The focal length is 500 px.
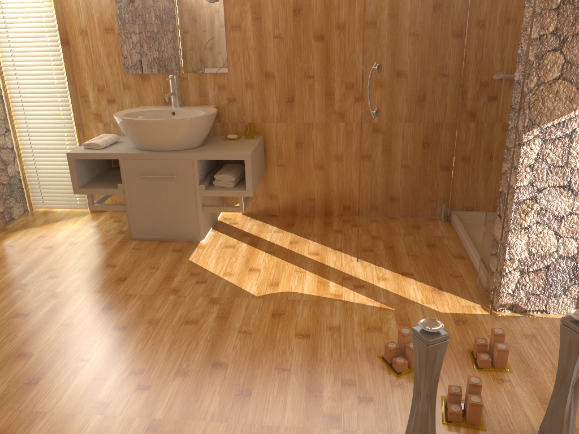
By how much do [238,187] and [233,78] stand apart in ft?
2.47

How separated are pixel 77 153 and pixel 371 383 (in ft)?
7.25

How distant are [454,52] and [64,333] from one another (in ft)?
8.48

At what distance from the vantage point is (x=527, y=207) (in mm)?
2106

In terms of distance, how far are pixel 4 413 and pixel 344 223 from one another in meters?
2.23

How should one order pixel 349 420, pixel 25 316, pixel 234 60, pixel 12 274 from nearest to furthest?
1. pixel 349 420
2. pixel 25 316
3. pixel 12 274
4. pixel 234 60

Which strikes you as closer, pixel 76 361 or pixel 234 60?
pixel 76 361

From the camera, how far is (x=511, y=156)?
2037 mm

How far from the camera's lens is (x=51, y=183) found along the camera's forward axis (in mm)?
3687

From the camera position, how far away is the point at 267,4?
10.1 feet

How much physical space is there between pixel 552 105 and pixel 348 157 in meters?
1.56

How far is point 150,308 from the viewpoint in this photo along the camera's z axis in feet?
7.97

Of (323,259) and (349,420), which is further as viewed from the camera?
(323,259)

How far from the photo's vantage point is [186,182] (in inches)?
119

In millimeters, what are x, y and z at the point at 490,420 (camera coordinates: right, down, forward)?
(685, 692, 1708)

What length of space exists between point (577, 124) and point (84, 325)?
2267mm

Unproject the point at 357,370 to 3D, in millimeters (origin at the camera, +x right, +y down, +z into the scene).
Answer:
(267, 602, 1967)

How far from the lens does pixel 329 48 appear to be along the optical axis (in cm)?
314

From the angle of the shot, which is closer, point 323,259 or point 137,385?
point 137,385

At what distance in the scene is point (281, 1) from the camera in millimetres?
3071

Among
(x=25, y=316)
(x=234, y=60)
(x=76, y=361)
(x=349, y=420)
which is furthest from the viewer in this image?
(x=234, y=60)

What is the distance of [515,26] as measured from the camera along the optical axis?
6.62 ft

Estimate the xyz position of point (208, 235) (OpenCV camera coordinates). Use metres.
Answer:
(-0.53, 0.12, 3.25)
